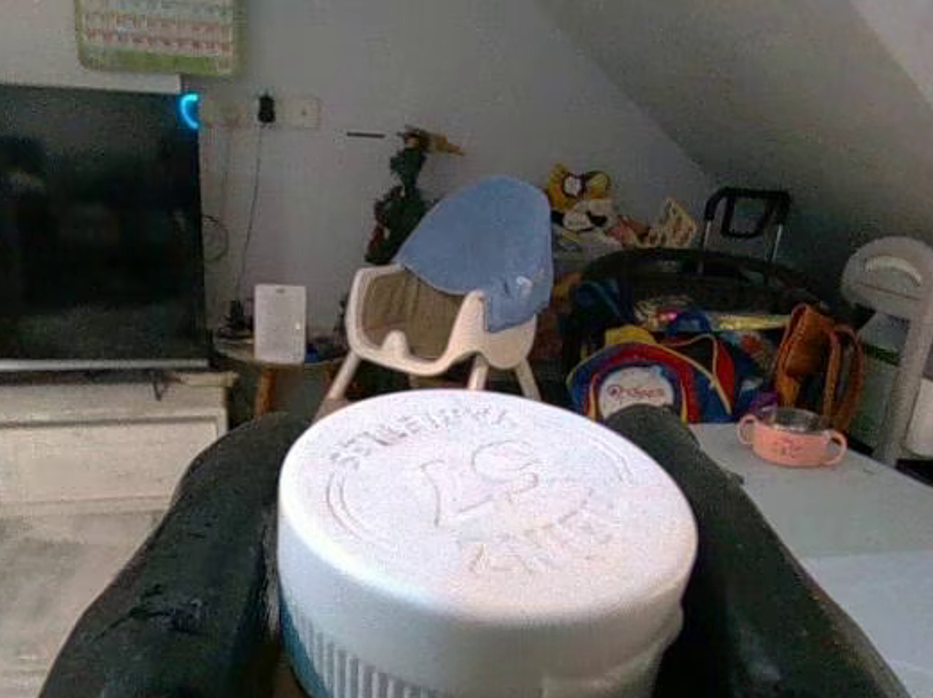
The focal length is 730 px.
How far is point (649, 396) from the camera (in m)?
1.386
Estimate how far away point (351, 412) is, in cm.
7.5
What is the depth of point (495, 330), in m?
1.397
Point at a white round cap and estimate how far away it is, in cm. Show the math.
Position in the image: (487, 553)
Edges: (278, 545), (678, 627)
Span in pixels = √((678 - 278)² + (627 - 545)²) = 408 px
Real span ≈ 3.4 cm
Distance = focal length × real span / span in pixels = 730 × 3.4 / 408 = 6.1 cm
